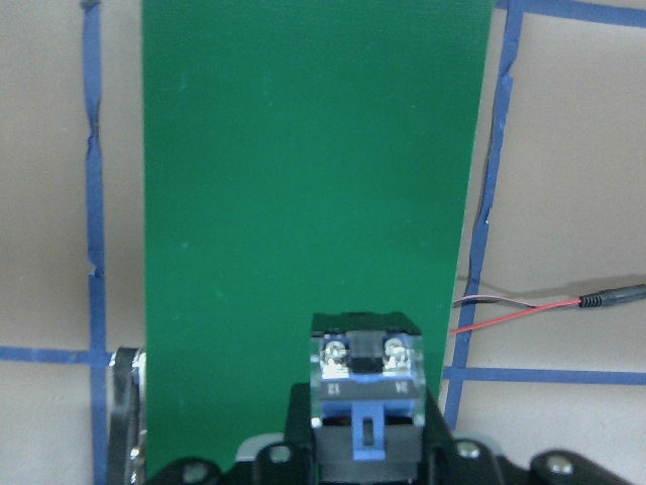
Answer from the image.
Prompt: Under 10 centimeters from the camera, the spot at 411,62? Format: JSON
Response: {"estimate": false}

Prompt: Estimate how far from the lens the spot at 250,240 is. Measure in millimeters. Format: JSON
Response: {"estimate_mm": 218}

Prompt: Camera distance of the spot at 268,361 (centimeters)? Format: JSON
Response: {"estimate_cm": 23.2}

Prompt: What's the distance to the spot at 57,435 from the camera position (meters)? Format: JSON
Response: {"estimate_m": 0.312}

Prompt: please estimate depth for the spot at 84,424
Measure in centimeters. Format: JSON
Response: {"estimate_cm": 31.2}

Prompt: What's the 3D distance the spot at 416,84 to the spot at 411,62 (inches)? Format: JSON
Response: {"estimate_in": 0.4}

